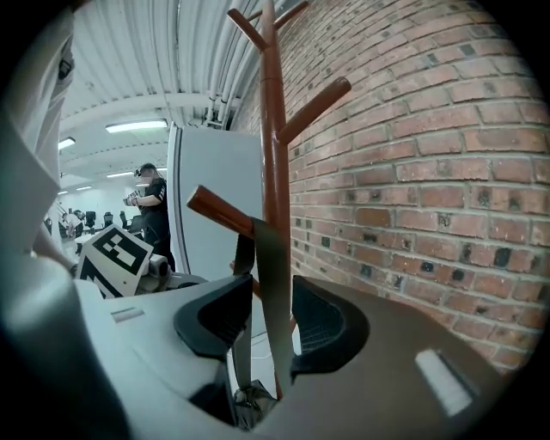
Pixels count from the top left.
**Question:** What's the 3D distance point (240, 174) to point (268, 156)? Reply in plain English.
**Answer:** The 3D distance between point (240, 174) and point (268, 156) comes to 60.9 centimeters.

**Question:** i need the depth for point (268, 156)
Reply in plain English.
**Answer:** The camera sees point (268, 156) at a depth of 12.4 centimeters.

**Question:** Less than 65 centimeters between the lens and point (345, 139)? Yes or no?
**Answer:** yes

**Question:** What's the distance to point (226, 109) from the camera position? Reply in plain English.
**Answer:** The distance from the camera to point (226, 109) is 148.8 centimeters.

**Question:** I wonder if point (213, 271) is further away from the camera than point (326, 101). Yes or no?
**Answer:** yes

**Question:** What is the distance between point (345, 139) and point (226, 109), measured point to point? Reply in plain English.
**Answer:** Between point (345, 139) and point (226, 109), the distance is 196.0 centimeters.

